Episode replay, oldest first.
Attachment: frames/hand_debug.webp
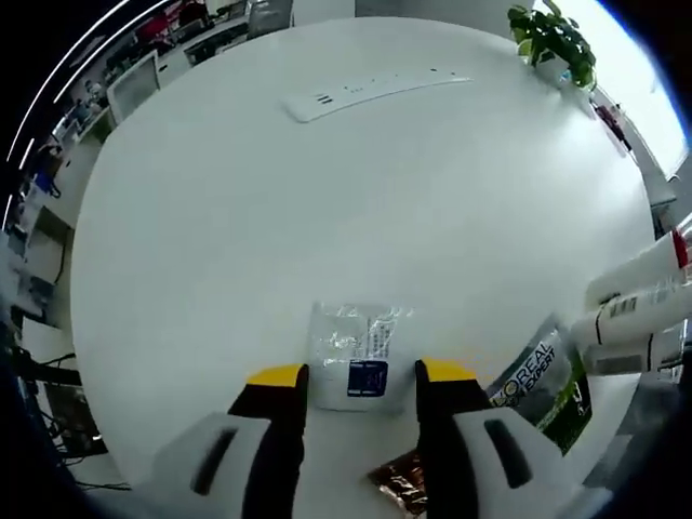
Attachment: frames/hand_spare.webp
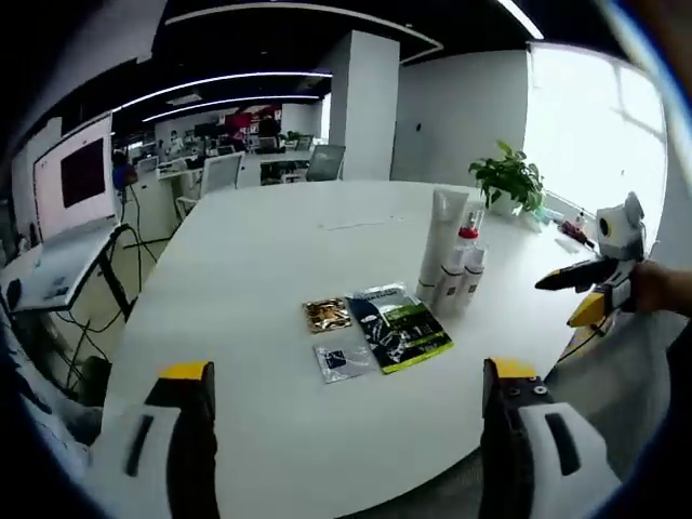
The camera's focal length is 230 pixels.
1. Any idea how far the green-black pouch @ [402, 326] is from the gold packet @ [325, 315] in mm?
115 millimeters
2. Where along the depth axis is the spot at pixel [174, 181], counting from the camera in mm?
1839 millimeters
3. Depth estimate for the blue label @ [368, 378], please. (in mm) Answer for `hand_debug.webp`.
118 millimeters
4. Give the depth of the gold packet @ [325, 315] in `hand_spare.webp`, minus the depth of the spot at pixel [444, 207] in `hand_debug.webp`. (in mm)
177 millimeters
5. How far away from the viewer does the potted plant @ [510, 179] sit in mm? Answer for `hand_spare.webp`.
796 millimeters
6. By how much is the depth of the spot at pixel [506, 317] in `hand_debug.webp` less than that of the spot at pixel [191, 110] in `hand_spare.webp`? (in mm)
3268 millimeters
